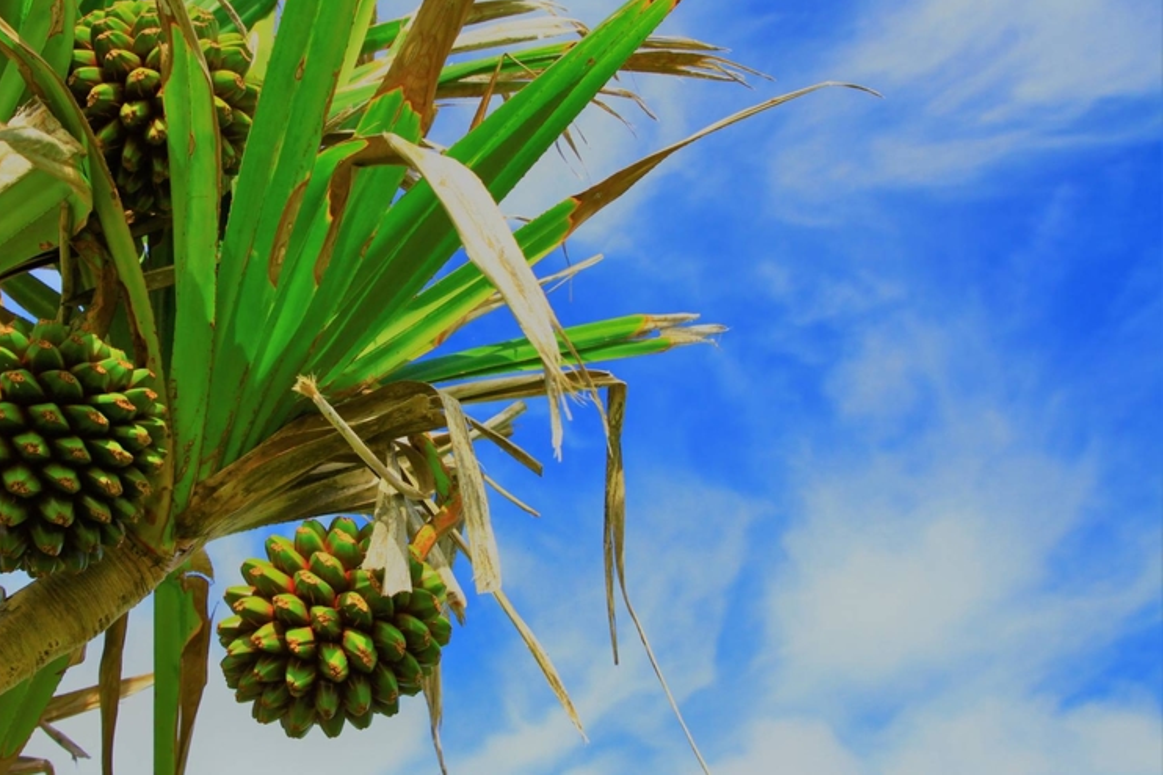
Please work out how wide the pandanus fruit cluster seen at (329, 631) is.
(A) 0.5 ft
(B) 0.4 ft
Answer: (A)
what depth is the pandanus fruit cluster seen at (329, 631) at
(A) 17.7 ft
(B) 6.9 ft
(C) 4.3 ft
(D) 11.0 ft
Answer: (C)
